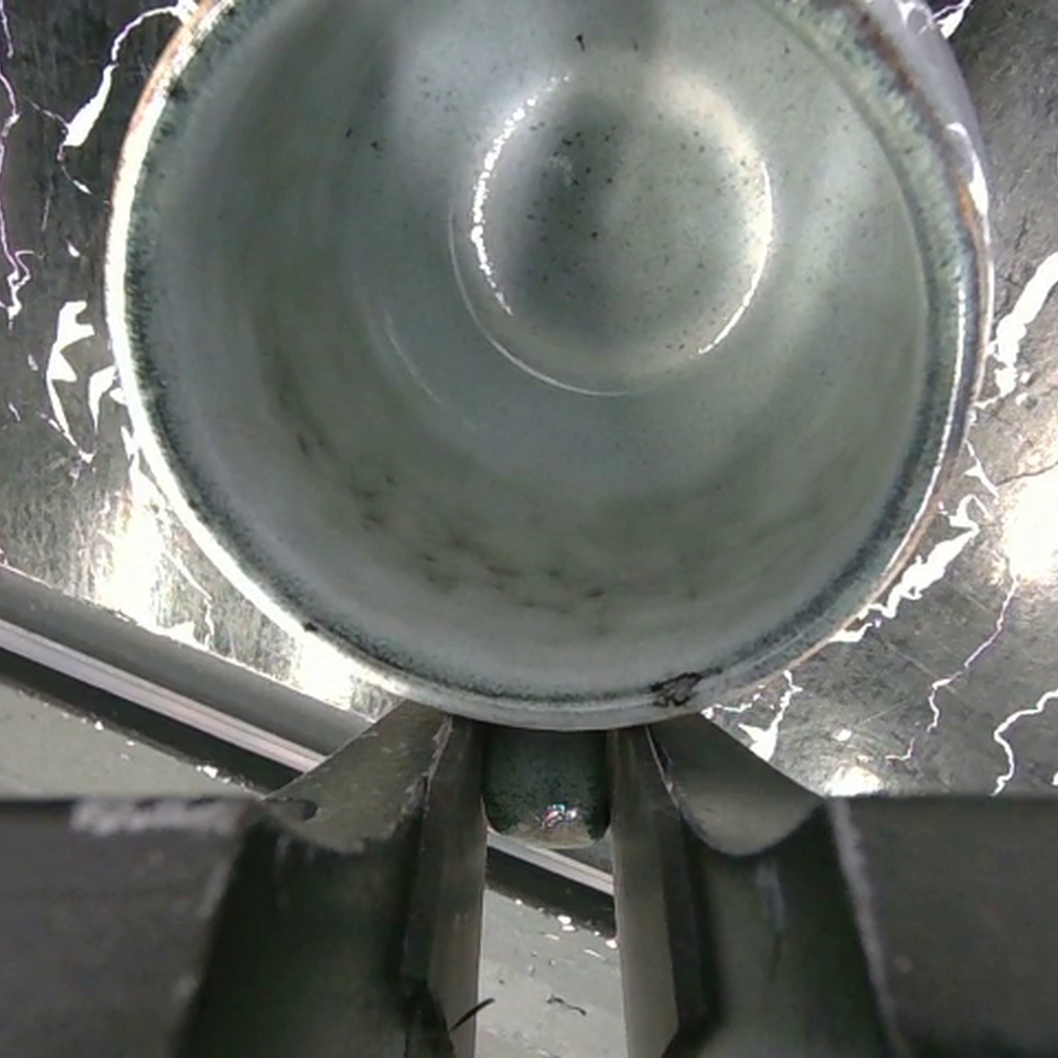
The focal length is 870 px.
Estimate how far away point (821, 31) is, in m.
0.064
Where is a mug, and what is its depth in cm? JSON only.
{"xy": [545, 329], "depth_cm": 13.6}
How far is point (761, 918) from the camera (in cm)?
4.8
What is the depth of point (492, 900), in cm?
25.0
